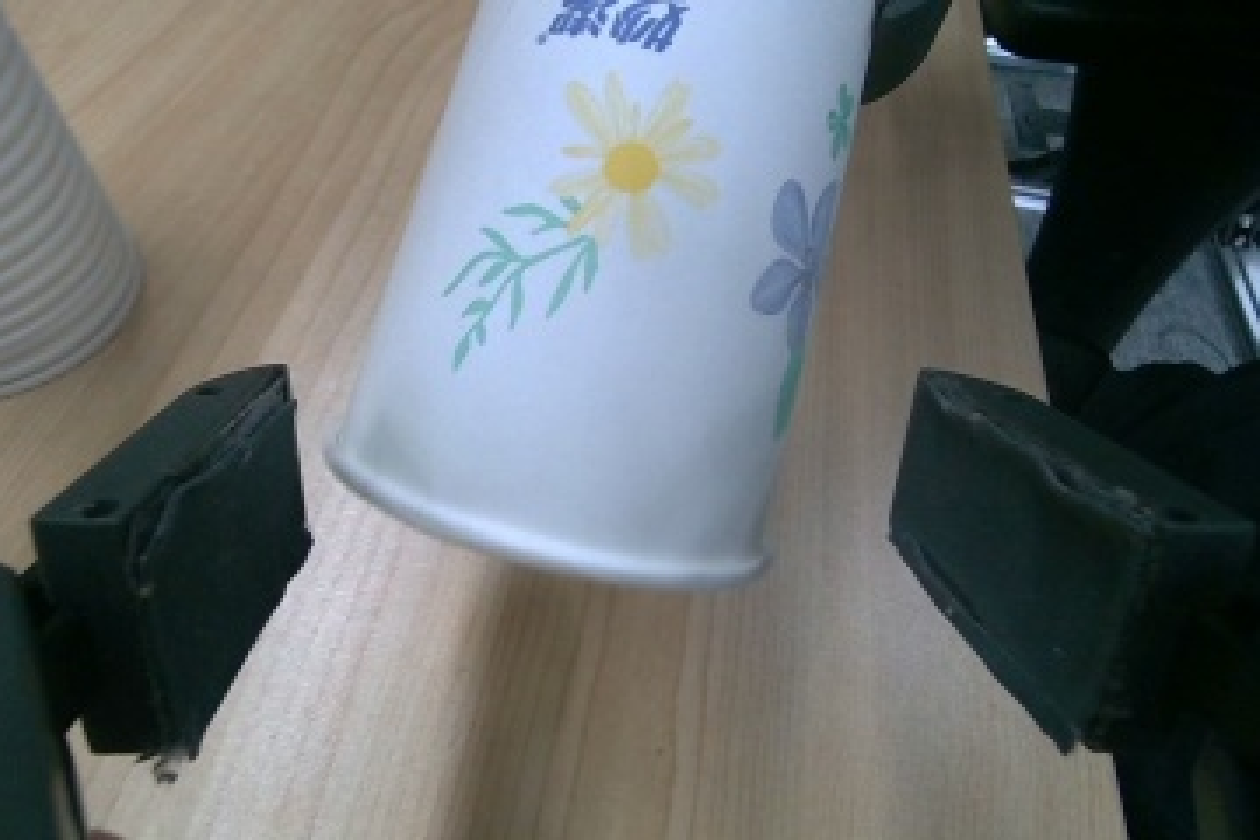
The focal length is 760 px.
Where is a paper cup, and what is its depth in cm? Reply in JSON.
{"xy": [565, 428], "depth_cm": 9.6}
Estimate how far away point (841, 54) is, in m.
0.103
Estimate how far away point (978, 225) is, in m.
0.242
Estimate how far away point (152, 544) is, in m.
0.071
